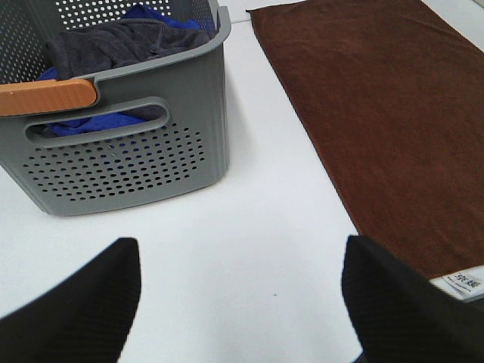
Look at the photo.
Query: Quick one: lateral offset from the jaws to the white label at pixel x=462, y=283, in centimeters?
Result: 21.3 right
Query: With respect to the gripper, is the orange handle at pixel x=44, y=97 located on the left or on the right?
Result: left
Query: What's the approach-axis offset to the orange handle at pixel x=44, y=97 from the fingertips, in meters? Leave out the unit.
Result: 0.184
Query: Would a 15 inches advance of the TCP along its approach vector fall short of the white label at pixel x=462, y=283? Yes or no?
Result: no
